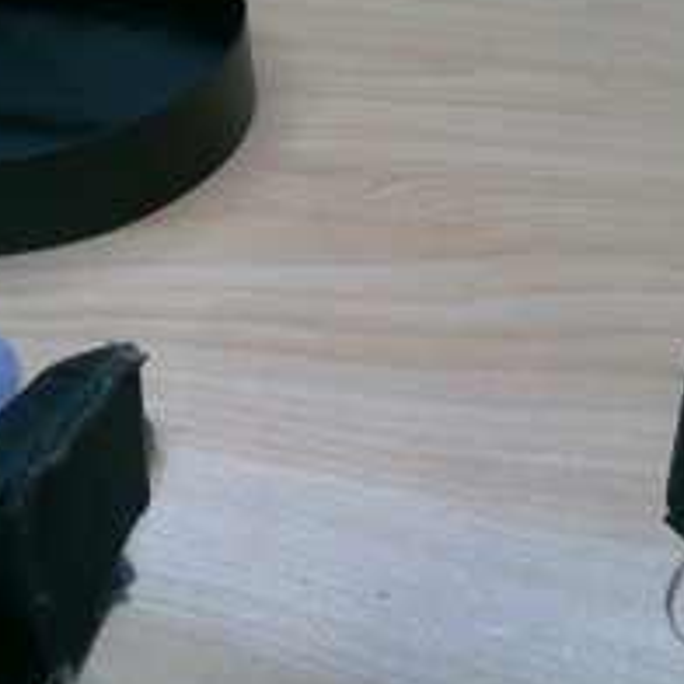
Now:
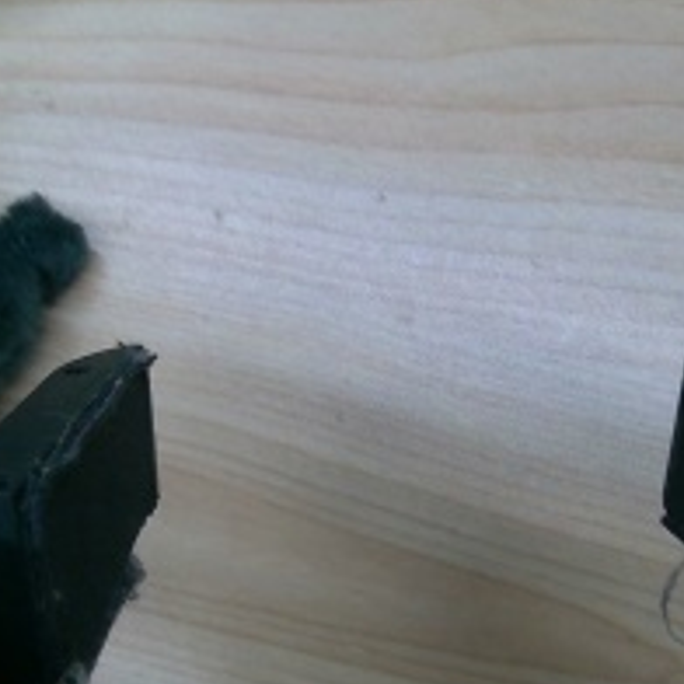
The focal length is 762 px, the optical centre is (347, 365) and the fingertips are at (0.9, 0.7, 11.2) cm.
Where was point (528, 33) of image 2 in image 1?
[532, 283]
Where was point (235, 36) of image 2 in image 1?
[289, 288]
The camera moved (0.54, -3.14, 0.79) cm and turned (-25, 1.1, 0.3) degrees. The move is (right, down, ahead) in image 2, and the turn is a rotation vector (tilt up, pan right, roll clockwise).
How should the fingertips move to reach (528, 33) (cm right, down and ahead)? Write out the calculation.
Match in image 1: (532, 283)
Lens distortion: small
With the camera's turn undone = (532, 283) rotated by (25, -1.1, -0.3) degrees = (543, -95)
Parallax in y = -95 - 33 = -128 px
Pixels from centre = -95 - 365 = -460 px
Depth = (focal length * move down - pixels from centre * move ahead) / parallax = (762 * (-3.14) - (-460) * 0.79) / (-128) = (-2392.68 - (-363.4)) / (-128) = -2029.28 / (-128) = 15.9 cm
Right of the camera = (x - centre x) * depth / focal length = (528 - 347) * 15.9 / 762 = 3.8 cm
Down from the camera = (y - centre y) * depth / focal length = (33 - 365) * 15.9 / 762 = -6.9 cm
Offset = (right, down, depth) - fingertips = (3.8, -6.9, 15.9) - (0.9, 0.7, 11.2) = (2.9, -7.6, 4.7) cm
Between the fingers? no
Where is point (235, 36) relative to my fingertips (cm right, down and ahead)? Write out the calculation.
Match in image 1: (289, 288)
Lens distortion: small
With the camera's turn undone = (289, 288) rotated by (25, -1.1, -0.3) degrees = (262, -89)
Parallax in y = -89 - 36 = -125 px
Pixels from centre = -89 - 365 = -454 px
Depth = (focal length * move down - pixels from centre * move ahead) / parallax = (762 * (-3.14) - (-454) * 0.79) / (-125) = (-2392.68 - (-358.66)) / (-125) = -2034.02 / (-125) = 16.3 cm
Right of the camera = (x - centre x) * depth / focal length = (235 - 347) * 16.3 / 762 = -2.4 cm
Down from the camera = (y - centre y) * depth / focal length = (36 - 365) * 16.3 / 762 = -7.0 cm
Offset = (right, down, depth) - fingertips = (-2.4, -7.0, 16.3) - (0.9, 0.7, 11.2) = (-3.3, -7.7, 5.1) cm
Between the fingers? no
